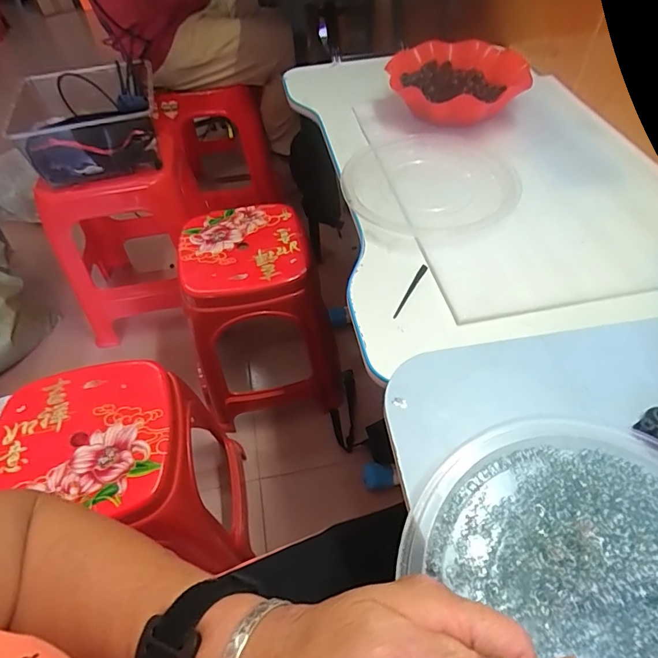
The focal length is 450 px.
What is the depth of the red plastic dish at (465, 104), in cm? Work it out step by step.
Edge pixels: (388, 82), (533, 82)
Real size across the view ≈ 23.4 cm
Size in pixels = 533 - 388 = 145 px
Distance from the camera = focal length × real size / size in pixels = 450 × 23.4 / 145 = 72.6 cm
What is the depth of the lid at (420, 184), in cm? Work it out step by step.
Edge pixels: (342, 191), (518, 176)
Real size across the view ≈ 24.1 cm
Size in pixels = √((518 - 342)² + (191 - 176)²) = 177 px
Distance from the camera = focal length × real size / size in pixels = 450 × 24.1 / 177 = 61.3 cm
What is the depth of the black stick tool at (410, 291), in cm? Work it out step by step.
Edge pixels: (425, 265), (392, 318)
Real size across the view ≈ 7.1 cm
Size in pixels = √((425 - 392)² + (318 - 265)²) = 62 px
Distance from the camera = focal length × real size / size in pixels = 450 × 7.1 / 62 = 51.5 cm
